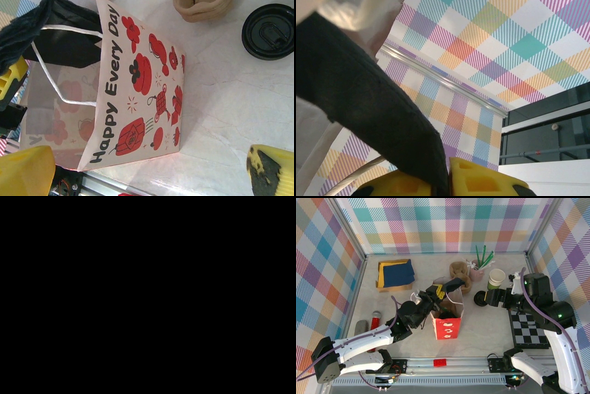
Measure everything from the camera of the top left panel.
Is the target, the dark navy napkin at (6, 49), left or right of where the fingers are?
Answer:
Left
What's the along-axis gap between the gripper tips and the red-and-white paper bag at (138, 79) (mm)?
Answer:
183 millimetres
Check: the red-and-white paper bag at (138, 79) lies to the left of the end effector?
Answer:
Yes
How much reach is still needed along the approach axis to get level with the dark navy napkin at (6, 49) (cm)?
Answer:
9.1 centimetres
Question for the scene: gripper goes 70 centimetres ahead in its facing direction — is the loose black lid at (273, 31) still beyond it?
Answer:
No
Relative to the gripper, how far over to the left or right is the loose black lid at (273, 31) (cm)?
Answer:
Right by 21.2 centimetres
